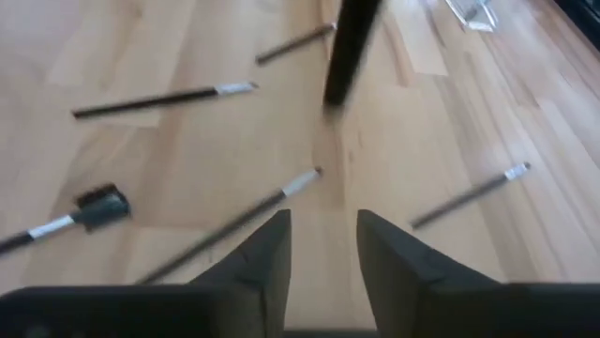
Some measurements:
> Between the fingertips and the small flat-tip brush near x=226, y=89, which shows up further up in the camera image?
the small flat-tip brush near x=226, y=89
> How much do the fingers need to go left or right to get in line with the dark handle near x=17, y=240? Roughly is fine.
17 centimeters to the left
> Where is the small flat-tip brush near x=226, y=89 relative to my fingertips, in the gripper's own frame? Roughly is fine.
7 centimeters to the left, then 3 centimeters up, then 17 centimeters forward
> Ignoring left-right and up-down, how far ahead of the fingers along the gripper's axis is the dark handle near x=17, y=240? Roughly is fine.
~5 centimeters
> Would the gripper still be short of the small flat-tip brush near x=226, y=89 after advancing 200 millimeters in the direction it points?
nope
